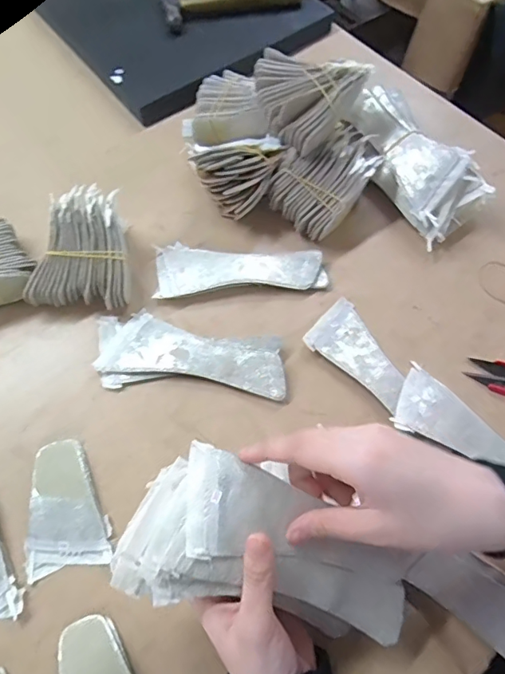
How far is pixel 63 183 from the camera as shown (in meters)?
0.538

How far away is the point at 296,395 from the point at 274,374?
2.7cm

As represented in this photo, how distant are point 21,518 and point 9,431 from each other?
0.234 ft

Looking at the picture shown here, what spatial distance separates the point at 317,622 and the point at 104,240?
347mm

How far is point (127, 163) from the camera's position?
55.4cm

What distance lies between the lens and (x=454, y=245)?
19.90 inches

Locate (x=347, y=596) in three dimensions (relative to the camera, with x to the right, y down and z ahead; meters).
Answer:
(0.061, 0.167, 0.321)

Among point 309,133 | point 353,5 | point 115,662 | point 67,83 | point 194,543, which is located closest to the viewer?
point 194,543

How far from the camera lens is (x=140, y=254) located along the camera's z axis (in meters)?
0.496

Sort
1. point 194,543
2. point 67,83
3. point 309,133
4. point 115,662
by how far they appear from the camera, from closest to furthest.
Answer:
point 194,543 < point 115,662 < point 309,133 < point 67,83

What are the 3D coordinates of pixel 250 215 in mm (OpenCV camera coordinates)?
(-2, -126, 510)

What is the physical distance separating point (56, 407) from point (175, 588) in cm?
19.6

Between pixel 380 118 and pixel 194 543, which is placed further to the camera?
pixel 380 118

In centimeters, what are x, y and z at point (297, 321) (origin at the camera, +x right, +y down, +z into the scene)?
(4.2, -1.5, 46.6)

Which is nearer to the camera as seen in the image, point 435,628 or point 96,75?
point 435,628

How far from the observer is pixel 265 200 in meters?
0.508

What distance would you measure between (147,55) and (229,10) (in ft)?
0.403

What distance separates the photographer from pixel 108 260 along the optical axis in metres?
0.439

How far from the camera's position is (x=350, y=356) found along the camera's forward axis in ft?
1.459

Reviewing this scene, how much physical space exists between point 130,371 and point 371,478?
0.234 m

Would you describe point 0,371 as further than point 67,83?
No

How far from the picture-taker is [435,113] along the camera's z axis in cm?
57.9

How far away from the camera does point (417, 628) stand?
0.354 m
